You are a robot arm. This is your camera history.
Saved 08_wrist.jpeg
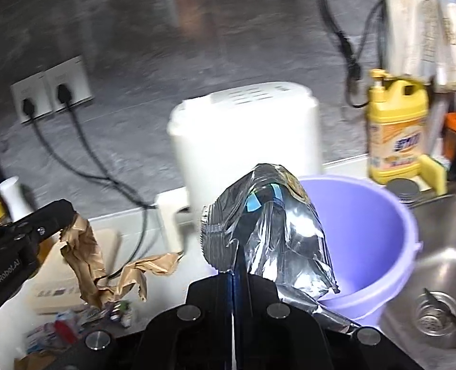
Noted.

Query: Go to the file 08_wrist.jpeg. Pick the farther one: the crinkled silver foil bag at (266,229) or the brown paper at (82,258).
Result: the brown paper
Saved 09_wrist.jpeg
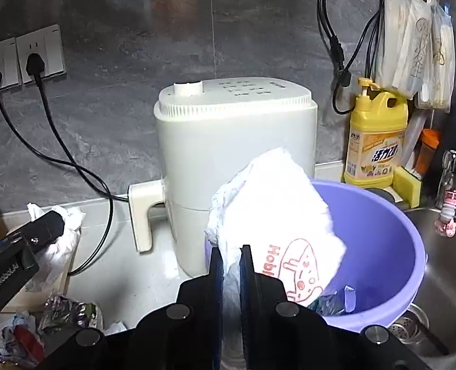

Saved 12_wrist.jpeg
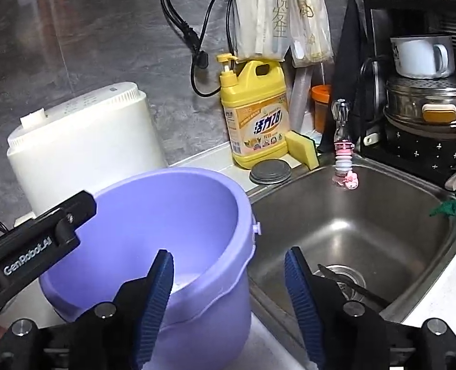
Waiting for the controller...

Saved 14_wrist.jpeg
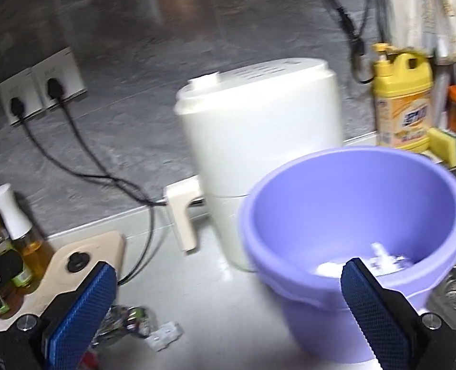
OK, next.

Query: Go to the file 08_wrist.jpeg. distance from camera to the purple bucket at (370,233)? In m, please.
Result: about 0.304 m
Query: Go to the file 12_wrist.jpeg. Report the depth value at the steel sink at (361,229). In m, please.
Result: about 0.600 m
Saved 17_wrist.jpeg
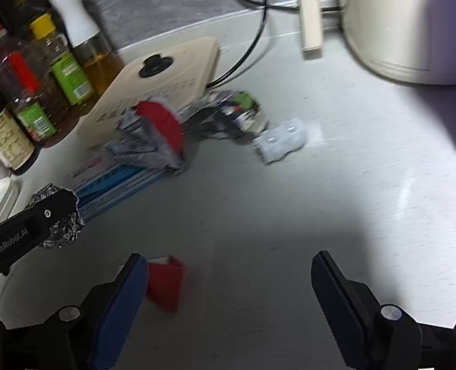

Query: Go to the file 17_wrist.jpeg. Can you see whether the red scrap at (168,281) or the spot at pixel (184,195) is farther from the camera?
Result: the spot at pixel (184,195)
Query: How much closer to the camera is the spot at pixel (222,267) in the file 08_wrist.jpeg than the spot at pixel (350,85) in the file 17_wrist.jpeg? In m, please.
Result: 0.164 m
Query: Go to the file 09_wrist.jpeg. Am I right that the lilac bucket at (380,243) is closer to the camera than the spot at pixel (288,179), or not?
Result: no
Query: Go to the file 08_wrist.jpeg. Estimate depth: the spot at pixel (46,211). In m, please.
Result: about 0.173 m
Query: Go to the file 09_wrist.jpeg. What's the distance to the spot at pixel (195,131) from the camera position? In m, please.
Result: about 0.299 m
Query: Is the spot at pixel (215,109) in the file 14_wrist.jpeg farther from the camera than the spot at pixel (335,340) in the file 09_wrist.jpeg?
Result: yes
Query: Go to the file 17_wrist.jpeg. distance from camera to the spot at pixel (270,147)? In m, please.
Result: about 0.225 m
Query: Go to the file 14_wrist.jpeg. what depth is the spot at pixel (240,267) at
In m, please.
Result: about 0.433 m
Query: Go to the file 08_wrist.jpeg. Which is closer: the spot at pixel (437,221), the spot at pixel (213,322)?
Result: the spot at pixel (213,322)
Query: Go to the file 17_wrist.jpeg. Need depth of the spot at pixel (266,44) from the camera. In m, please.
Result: about 0.413 m
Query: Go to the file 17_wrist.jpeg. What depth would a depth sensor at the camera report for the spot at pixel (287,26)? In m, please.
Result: about 0.412 m
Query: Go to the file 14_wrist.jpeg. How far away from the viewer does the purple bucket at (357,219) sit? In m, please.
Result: about 0.328 m
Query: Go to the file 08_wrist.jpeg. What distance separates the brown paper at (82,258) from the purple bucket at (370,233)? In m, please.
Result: about 0.293 m
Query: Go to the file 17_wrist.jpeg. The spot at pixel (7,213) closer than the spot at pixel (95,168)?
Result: no
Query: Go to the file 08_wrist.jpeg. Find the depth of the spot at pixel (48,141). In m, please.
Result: about 0.529 m
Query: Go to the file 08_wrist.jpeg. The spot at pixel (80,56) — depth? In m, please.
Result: about 0.466 m
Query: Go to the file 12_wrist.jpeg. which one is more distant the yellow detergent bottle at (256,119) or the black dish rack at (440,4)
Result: the yellow detergent bottle
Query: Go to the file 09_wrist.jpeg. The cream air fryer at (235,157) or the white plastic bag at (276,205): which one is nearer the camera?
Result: the white plastic bag
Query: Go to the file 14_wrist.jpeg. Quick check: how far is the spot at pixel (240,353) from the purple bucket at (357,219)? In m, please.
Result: about 0.210 m
